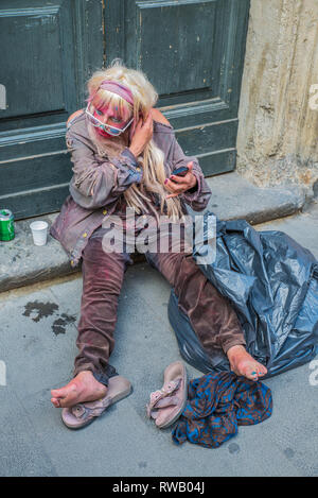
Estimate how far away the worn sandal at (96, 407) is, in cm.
222.5
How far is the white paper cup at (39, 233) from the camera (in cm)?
306.4
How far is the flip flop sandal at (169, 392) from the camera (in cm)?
225.6
